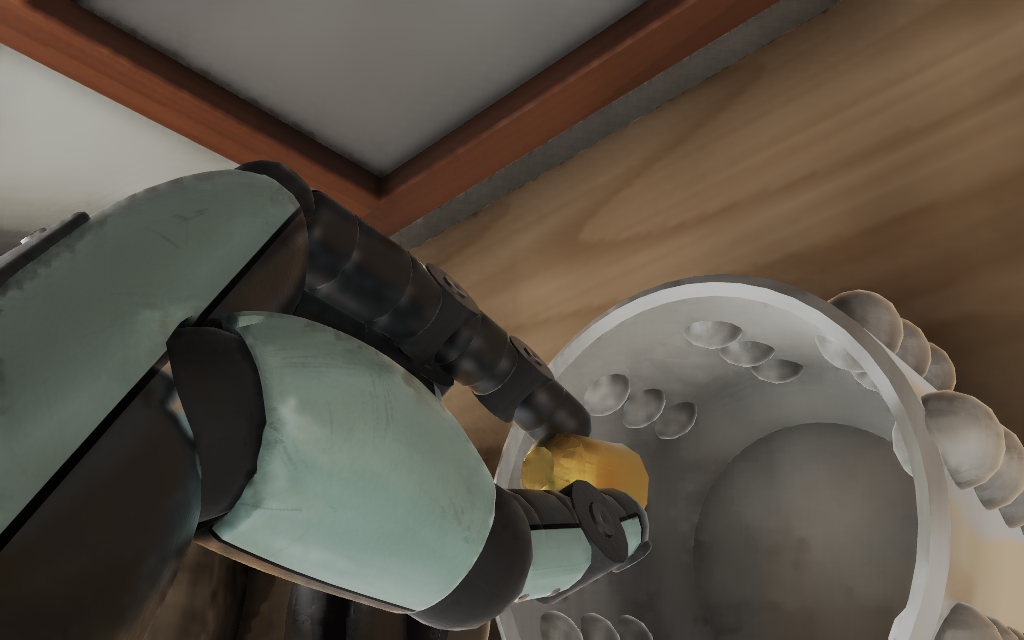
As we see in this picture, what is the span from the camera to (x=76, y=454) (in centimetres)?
6.1

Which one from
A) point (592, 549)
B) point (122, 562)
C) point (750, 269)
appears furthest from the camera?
point (750, 269)

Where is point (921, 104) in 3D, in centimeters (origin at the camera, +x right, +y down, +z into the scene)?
(12.0, -6.3, 24.5)

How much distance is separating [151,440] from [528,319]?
0.855 feet

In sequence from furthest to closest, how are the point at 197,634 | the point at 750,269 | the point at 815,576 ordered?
the point at 197,634 > the point at 750,269 > the point at 815,576

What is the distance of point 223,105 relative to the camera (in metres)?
0.305

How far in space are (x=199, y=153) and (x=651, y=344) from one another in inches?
9.11

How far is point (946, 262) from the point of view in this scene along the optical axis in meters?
0.225

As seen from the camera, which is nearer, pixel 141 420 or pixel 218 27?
pixel 141 420

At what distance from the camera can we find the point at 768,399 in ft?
0.760

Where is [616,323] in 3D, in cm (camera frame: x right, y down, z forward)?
(2.5, 0.1, 19.6)

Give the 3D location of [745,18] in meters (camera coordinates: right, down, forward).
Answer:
(0.078, -0.100, 0.277)

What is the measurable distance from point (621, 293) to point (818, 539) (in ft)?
0.366

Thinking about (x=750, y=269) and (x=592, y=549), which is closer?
(x=592, y=549)

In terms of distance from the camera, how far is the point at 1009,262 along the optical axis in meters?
0.214

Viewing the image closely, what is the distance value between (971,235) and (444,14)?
0.583 ft

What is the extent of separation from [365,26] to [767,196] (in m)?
0.147

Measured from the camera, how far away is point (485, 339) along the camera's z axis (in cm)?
14.9

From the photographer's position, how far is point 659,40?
0.284 m

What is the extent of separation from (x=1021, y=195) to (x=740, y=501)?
0.361 ft

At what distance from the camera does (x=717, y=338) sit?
0.199 metres

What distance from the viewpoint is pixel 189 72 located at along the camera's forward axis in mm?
298
